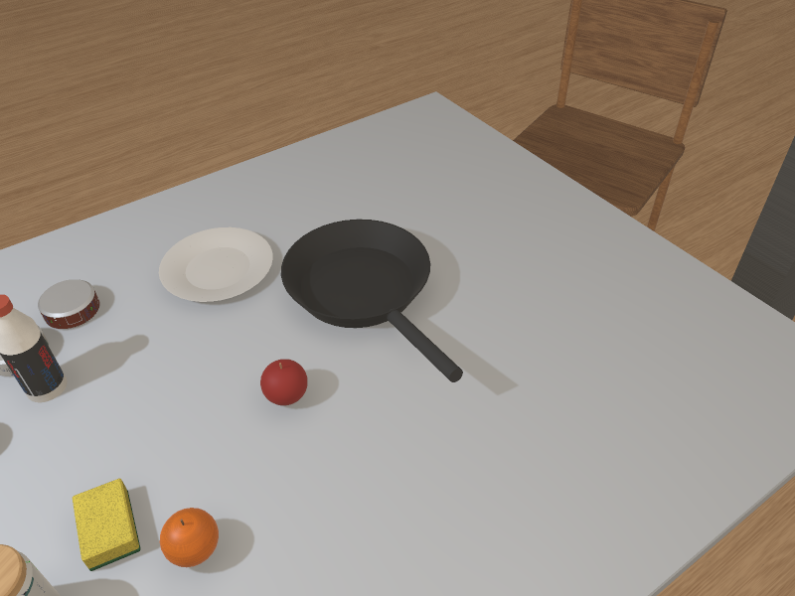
which is deeper the pan @ [363, 279] or the sponge @ [105, 524] Answer: the pan
Estimate the camera's range to the plate @ [216, 264]. Answer: about 46.2 inches
Give me the depth of the can @ [69, 304]. Answer: about 42.0 inches
What's the depth to point [462, 478]? Answer: about 34.6 inches
Of point [340, 306] and point [237, 140], which is a longer way from the camera? Answer: point [237, 140]
What's the z-distance of point [88, 233] from the camera? Answer: about 49.1 inches
Which is farther away in this picture, point [19, 110] or point [179, 272]? Answer: point [19, 110]
